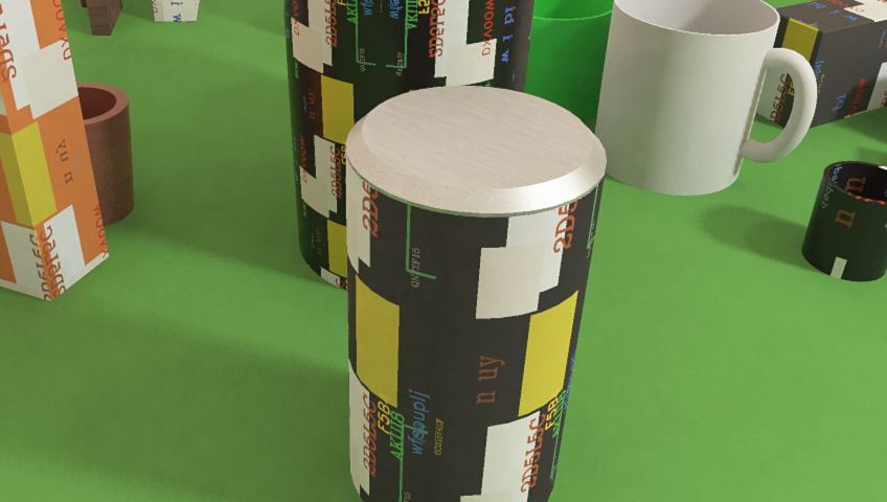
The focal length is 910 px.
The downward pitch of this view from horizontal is 33°.
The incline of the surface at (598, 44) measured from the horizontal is 90°.
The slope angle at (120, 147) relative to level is 85°.
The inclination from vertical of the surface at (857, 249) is 1°.
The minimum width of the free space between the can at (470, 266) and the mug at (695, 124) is 0.183 m.
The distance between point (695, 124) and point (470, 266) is 0.258 m.
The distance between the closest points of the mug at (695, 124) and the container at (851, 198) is 0.032 m.
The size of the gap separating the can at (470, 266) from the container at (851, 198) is 0.173 m.
